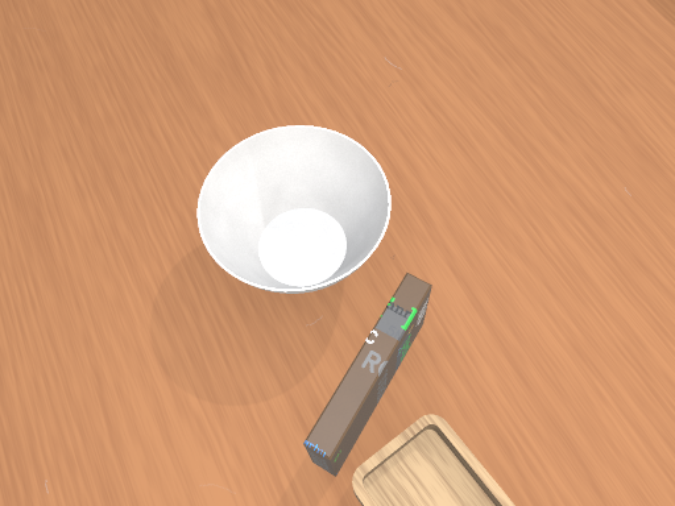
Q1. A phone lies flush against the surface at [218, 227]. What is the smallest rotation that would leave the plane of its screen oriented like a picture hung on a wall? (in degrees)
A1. 24

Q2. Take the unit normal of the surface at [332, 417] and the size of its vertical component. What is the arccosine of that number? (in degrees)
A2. 0

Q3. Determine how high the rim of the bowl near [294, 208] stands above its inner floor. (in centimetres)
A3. 4.1

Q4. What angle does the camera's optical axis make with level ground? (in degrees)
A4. 63

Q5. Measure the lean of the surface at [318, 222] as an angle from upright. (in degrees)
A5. 90

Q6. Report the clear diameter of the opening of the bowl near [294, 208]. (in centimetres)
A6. 8.3

